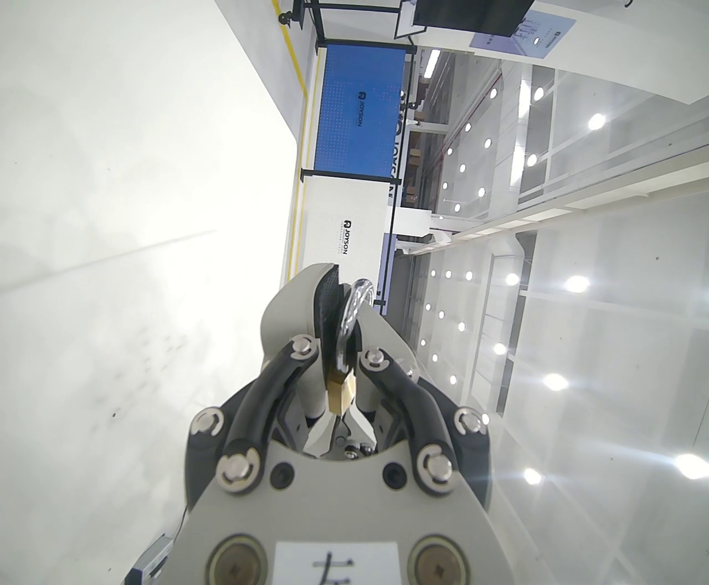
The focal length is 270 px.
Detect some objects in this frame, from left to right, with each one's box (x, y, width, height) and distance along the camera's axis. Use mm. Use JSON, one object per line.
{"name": "blue banner", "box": [314, 44, 92, 133], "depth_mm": 2809}
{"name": "black monitor", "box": [414, 0, 119, 37], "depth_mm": 1726}
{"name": "ceiling light", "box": [523, 468, 19, 17], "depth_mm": 3669}
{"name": "ceiling light", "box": [543, 373, 26, 18], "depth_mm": 3476}
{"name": "ceiling light", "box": [564, 275, 25, 19], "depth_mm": 3282}
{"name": "ceiling light", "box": [588, 113, 18, 18], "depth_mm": 2796}

